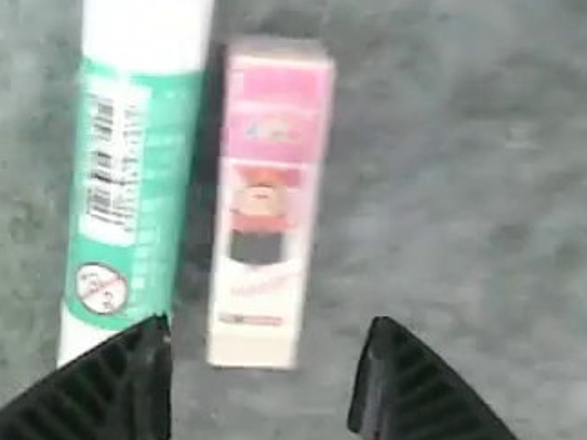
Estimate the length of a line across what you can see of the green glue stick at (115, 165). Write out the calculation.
Physical size ≈ 2.0 cm
Endpoints: (75, 163), (189, 171)
Size in pixels = sqrt((189 - 75)^2 + (171 - 163)^2) = 114 px
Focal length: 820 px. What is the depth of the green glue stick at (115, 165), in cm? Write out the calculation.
Depth = focal length * physical size / size in pixels = 820 * 2.0 / 114 = 14.4 cm
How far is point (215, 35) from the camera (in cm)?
14.9
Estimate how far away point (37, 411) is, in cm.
10.8
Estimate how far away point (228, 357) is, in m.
0.15
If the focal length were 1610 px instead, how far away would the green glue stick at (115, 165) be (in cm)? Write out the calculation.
Depth = focal length * physical size / size in pixels = 1610 * 2.0 / 114 = 28.2 cm
